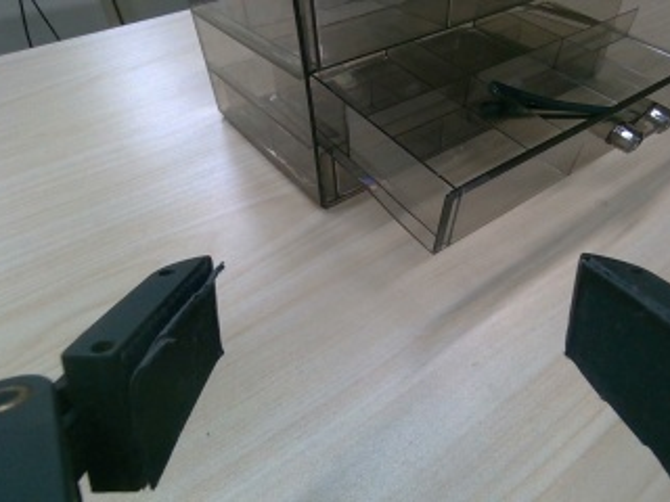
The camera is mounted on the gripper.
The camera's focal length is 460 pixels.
The drawer located at column 493, row 126 has a depth from the camera of 10.9 inches.
Between the point at column 501, row 473 and the point at column 256, row 214, the object deeper in the scene is the point at column 256, row 214.
Relative to the camera, the point at column 310, row 331 sits at a depth of 7.4 inches.
